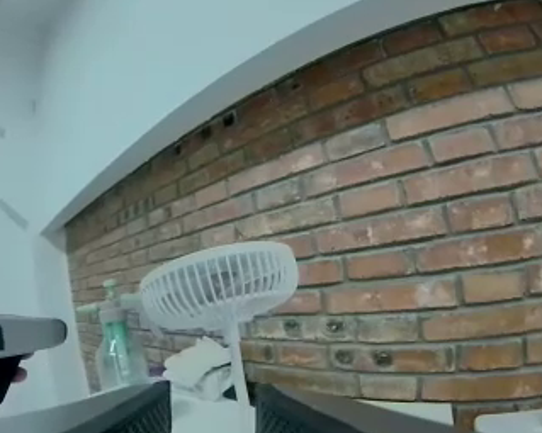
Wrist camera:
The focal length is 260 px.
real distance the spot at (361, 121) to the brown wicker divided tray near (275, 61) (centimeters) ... Brown wicker divided tray not found
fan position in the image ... (218, 287)
